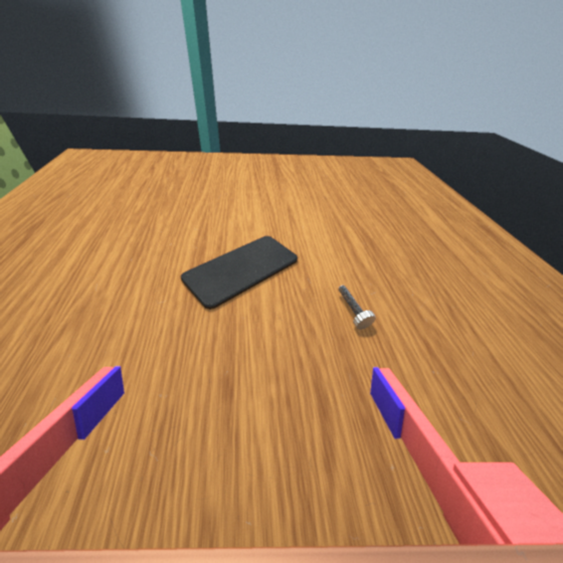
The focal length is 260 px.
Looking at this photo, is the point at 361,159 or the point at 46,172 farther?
the point at 361,159

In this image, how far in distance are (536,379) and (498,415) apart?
7.1 cm

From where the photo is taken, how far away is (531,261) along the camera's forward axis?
1.337ft

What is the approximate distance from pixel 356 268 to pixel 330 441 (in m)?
0.225

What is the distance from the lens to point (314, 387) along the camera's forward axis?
0.796 feet

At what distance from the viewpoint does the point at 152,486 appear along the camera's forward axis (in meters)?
0.185

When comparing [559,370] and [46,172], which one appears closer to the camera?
[559,370]

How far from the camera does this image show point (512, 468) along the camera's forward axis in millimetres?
61

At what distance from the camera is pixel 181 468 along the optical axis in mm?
193

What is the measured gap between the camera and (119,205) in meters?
0.448

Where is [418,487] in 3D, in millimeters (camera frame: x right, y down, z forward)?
(102, 153, 194)

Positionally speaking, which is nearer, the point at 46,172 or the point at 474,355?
the point at 474,355

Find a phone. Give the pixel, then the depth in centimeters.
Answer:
[237,270], 33.7 centimeters

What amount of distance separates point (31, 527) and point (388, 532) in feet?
0.758

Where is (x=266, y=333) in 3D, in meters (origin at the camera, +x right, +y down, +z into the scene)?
(-0.016, 0.056, 0.282)

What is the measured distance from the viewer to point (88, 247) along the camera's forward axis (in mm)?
364

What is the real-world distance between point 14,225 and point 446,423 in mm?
601

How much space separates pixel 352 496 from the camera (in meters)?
0.188

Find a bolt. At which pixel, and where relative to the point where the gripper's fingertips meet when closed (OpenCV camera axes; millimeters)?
(361,317), offset (99, -2, 173)
